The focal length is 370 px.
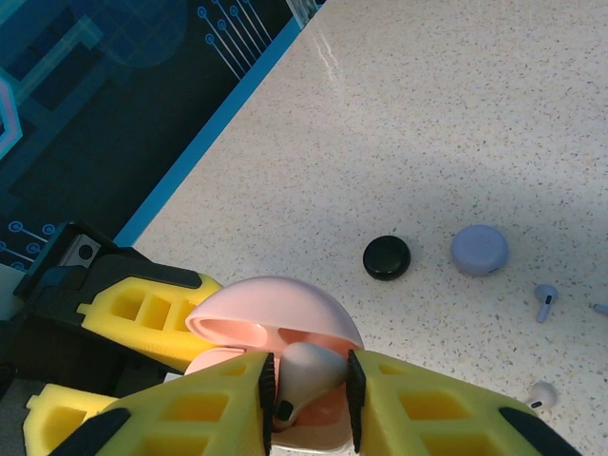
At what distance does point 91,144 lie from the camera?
59.8 centimetres

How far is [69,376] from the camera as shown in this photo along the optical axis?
130 millimetres

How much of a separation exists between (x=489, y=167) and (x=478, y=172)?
0.01 metres

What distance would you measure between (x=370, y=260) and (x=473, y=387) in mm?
317

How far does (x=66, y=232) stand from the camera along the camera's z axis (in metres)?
0.15

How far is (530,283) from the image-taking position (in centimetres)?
32.4

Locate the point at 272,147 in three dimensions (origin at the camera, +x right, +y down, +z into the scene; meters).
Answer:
(-0.052, -0.131, 0.581)

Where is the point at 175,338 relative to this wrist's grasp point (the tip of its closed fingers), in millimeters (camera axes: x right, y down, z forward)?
(-41, -2, 19)

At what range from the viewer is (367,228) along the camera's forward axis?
16.91 inches

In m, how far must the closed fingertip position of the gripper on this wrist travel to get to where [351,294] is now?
0.31

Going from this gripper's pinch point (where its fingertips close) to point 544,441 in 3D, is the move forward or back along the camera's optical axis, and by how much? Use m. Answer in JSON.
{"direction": "back", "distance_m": 0.040}

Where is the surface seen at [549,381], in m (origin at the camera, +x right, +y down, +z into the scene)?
(0.189, 0.116, 0.285)

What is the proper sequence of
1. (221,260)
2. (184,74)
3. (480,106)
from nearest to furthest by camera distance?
1. (480,106)
2. (221,260)
3. (184,74)

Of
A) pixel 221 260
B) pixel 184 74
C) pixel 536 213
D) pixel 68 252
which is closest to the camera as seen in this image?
pixel 68 252

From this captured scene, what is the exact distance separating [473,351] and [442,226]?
13.0 cm

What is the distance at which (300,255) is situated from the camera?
45.2 cm

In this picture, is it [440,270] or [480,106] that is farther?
[480,106]

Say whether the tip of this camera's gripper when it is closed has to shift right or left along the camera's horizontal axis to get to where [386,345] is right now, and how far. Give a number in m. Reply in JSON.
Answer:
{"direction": "right", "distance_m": 0.076}

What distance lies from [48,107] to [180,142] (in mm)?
215

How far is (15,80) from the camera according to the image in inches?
19.89

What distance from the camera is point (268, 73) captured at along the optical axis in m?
0.70

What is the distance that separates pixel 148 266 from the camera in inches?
4.92

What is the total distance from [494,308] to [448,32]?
0.41 metres

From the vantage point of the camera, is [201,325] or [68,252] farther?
[68,252]

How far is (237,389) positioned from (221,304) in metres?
0.03

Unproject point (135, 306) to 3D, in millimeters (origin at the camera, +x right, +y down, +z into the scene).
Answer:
(-56, 25, 122)

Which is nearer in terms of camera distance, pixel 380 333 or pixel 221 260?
pixel 380 333
